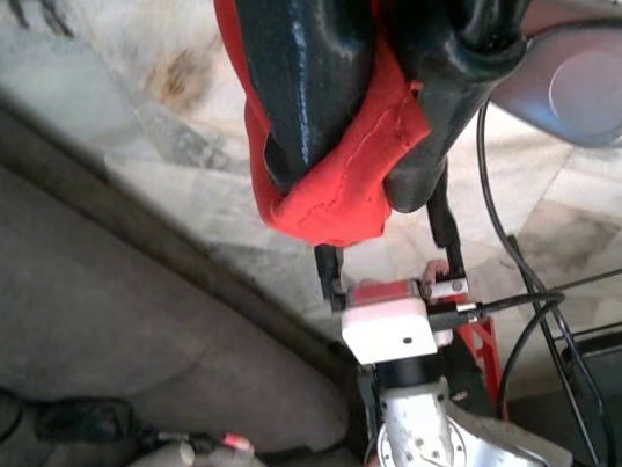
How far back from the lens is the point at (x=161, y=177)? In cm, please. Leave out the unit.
118.2
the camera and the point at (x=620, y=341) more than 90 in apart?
No.
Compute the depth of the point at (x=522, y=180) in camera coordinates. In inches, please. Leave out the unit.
45.1
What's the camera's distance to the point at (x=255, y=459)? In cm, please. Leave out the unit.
137.8
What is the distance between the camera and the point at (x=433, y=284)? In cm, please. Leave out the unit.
24.5
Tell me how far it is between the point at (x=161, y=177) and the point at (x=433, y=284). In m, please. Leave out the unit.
1.050
